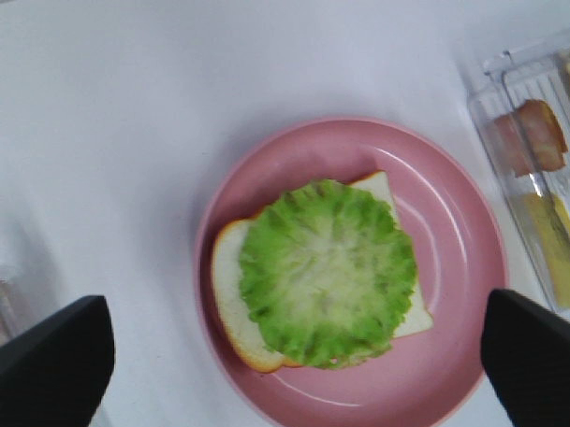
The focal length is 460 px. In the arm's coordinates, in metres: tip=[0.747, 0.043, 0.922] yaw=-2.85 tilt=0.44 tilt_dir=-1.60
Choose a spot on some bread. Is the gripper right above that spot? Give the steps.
Bread: pixel (241, 331)
Going straight down, the gripper lands at: (252, 269)
Error right in the picture ≈ -0.005 m
Error up in the picture ≈ -0.038 m
Picture right, in the arm's axes = (cos(yaw), sin(yaw)) = (cos(-2.85), sin(-2.85)) = (-0.958, -0.287)
Picture up, in the arm's axes = (-sin(yaw), cos(yaw)) = (0.287, -0.958)
Move = error right × picture right + error up × picture up = -0.005 × (-0.958, -0.287) + (-0.038) × (0.287, -0.958) = (-0.006, 0.038) m
Target = tip + move = (0.747, 0.043) + (-0.006, 0.038) = (0.741, 0.081) m
Length of the move = √((-0.006)² + 0.038²) = 0.038 m
Lined up (within 0.02 m)? 0.038 ≥ 0.02, so no
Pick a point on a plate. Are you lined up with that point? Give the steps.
Plate: pixel (381, 402)
Going straight down, the gripper lands at: (252, 269)
Error right in the picture ≈ 0.089 m
Error up in the picture ≈ -0.089 m
Picture right, in the arm's axes = (cos(yaw), sin(yaw)) = (cos(-2.85), sin(-2.85)) = (-0.958, -0.287)
Picture up, in the arm's axes = (-sin(yaw), cos(yaw)) = (0.287, -0.958)
Move = error right × picture right + error up × picture up = 0.089 × (-0.958, -0.287) + (-0.089) × (0.287, -0.958) = (-0.111, 0.060) m
Target = tip + move = (0.747, 0.043) + (-0.111, 0.060) = (0.636, 0.103) m
Length of the move = √((-0.111)² + 0.060²) = 0.126 m
Lined up (within 0.02 m)? 0.126 ≥ 0.02, so no
